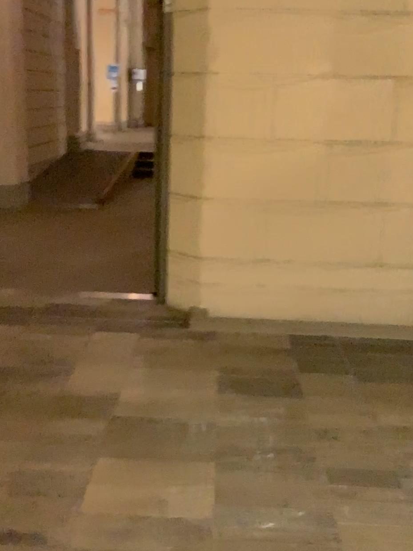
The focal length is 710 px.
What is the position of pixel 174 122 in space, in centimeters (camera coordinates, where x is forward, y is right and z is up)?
(482, -22, 103)

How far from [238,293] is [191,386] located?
51.4 inches

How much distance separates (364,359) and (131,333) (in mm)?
1440

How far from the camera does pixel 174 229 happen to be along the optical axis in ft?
16.2

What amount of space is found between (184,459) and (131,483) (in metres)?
0.29

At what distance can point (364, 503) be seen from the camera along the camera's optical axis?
2750 mm

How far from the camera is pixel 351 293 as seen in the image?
4904 mm

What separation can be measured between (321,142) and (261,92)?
20.1 inches

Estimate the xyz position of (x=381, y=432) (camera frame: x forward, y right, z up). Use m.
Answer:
(3.34, 0.81, -0.73)

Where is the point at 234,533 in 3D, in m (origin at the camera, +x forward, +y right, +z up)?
(2.52, 0.10, -0.91)

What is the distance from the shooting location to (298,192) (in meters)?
4.77

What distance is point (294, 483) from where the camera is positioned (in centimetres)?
287

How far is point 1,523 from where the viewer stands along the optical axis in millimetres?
2517

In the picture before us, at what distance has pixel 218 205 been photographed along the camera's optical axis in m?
4.81

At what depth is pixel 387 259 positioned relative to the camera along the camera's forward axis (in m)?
4.85

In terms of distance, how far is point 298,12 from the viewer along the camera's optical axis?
450cm

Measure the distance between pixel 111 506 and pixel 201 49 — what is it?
10.0ft

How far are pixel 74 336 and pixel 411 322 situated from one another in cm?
224
